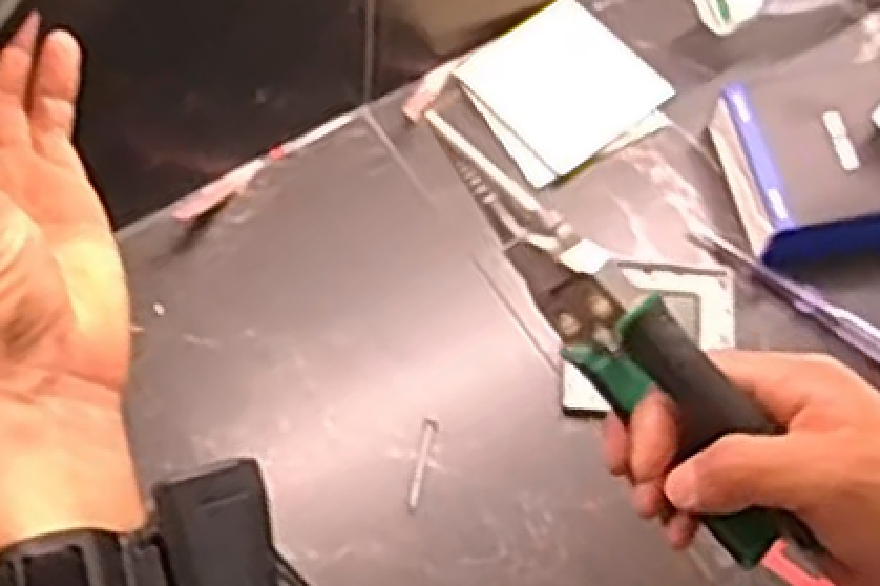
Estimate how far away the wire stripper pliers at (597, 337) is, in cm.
44.7
